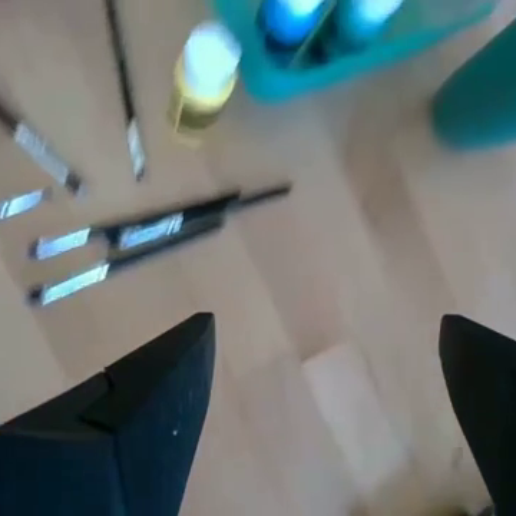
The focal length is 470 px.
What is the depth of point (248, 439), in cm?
32.4
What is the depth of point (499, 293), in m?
0.393
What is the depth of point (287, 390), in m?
0.335
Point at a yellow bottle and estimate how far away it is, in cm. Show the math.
Location: (209, 59)
Opposite edges: (176, 73), (234, 83)
Size in pixels = sqrt((234 - 176)**2 + (83 - 73)**2) = 59 px
True size ~ 3.1 cm
Depth = focal length * true size / size in pixels = 470 * 3.1 / 59 = 24.7 cm
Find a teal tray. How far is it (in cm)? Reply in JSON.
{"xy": [403, 43], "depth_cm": 31.5}
